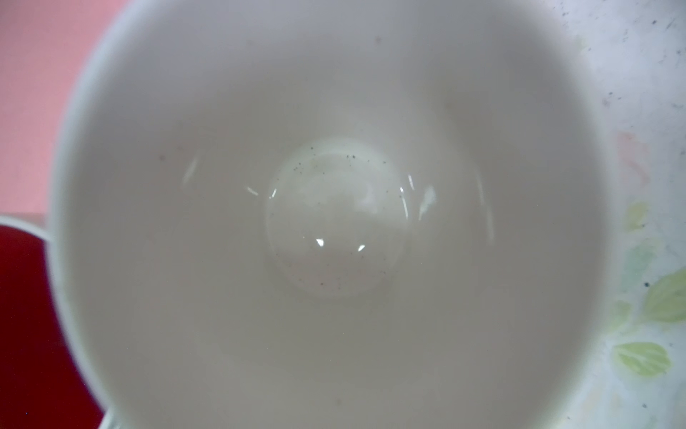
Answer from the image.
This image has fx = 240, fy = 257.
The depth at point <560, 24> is 149 mm.
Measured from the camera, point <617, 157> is 152 mm away.
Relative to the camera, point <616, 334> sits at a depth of 157 mm.
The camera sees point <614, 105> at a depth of 150 mm.
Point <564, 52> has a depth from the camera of 150 mm.
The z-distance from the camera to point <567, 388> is 54 mm.
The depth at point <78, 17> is 147 mm.
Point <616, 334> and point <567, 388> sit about 170 mm from each other.
